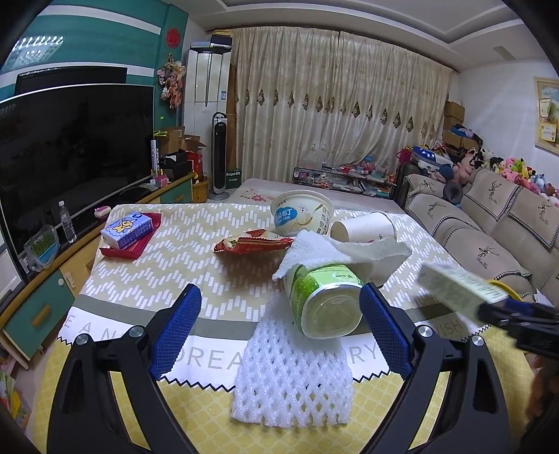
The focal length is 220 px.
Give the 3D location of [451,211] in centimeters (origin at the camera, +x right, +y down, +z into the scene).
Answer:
(144.2, -15.7, 134.5)

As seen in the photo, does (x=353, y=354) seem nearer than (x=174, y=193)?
Yes

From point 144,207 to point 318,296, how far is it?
0.353 m

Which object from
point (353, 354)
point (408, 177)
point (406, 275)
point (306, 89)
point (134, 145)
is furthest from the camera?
point (306, 89)

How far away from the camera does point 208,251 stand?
28.8 centimetres

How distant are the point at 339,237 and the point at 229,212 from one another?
0.184m

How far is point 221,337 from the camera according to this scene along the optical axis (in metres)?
0.176

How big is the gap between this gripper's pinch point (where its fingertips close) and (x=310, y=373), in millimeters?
83

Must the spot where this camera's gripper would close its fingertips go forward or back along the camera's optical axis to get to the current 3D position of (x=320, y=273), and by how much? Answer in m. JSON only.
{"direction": "forward", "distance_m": 0.020}

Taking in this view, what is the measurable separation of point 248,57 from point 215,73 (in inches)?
23.98

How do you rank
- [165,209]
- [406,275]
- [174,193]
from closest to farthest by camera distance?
[406,275]
[165,209]
[174,193]

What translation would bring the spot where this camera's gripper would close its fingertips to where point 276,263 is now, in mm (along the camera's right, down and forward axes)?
(-1, 9, 151)

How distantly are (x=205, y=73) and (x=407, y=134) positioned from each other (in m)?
2.607

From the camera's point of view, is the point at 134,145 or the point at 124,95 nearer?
the point at 124,95

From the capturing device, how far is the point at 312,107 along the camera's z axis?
2377 mm

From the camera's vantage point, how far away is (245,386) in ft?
0.404

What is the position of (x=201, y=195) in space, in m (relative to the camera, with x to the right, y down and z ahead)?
(-0.802, -0.365, 2.149)

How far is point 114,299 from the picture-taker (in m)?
0.186

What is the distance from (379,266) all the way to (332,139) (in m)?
2.747

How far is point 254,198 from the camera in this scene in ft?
6.434

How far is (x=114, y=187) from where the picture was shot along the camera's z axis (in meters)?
1.267

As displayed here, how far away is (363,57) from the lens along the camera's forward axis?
188.2 centimetres

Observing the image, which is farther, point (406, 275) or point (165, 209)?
point (165, 209)

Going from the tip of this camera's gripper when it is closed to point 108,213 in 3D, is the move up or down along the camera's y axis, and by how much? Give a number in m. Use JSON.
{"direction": "up", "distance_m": 0.140}

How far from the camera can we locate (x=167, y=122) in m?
1.934

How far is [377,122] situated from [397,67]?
871mm

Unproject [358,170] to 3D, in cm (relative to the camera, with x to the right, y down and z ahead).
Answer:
(99.7, -73.9, 245.5)
